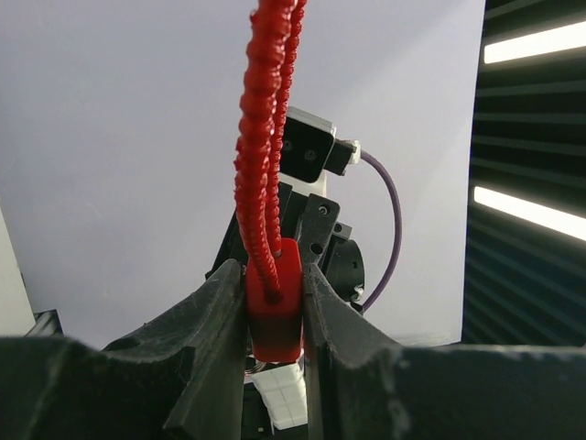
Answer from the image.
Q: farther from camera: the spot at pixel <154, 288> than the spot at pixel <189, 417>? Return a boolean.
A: True
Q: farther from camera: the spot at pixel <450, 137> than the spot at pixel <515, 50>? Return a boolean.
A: False
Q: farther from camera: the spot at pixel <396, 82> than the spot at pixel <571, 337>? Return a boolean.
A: False
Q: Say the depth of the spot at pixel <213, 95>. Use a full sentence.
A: The camera is separated from the spot at pixel <213, 95> by 72.5 cm.
